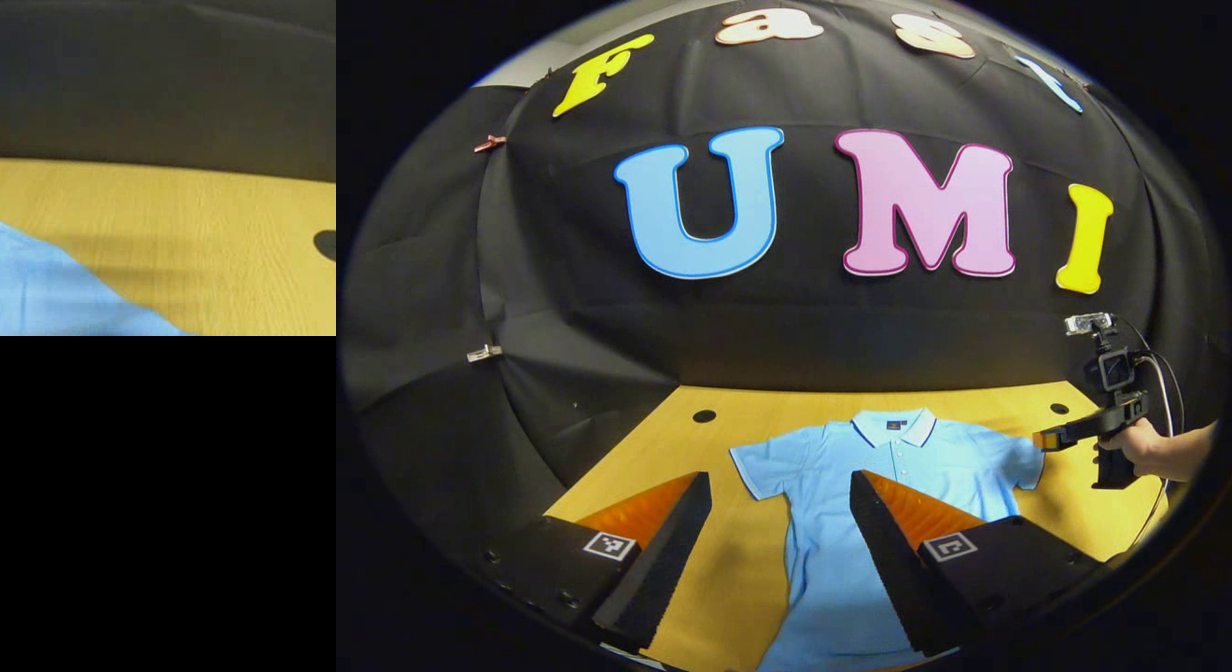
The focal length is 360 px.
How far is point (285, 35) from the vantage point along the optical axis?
311mm

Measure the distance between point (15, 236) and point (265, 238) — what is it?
0.213 m

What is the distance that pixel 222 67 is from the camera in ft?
1.118

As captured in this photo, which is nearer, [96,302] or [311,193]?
[96,302]

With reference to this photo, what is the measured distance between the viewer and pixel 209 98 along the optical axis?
369mm

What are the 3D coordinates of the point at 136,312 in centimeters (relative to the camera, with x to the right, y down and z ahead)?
(-2.0, 10.4, 21.5)

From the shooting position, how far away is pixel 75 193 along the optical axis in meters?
0.349

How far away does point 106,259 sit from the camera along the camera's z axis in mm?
259

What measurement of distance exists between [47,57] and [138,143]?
0.149 metres

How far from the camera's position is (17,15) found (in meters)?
0.296

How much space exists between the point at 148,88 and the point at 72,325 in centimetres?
26.2

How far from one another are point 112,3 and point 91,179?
20.5 centimetres

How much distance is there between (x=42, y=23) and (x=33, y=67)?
2.21 inches

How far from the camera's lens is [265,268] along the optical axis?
0.267 m

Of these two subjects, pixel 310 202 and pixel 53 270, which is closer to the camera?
pixel 53 270

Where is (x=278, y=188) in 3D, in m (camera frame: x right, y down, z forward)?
(0.127, 0.022, 0.405)

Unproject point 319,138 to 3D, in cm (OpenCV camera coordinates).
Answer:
(17.3, -4.5, 39.5)

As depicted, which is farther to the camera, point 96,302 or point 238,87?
point 238,87

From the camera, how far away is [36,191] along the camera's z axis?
348 mm

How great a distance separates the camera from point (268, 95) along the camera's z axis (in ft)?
1.183

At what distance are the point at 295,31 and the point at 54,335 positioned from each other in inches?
13.60
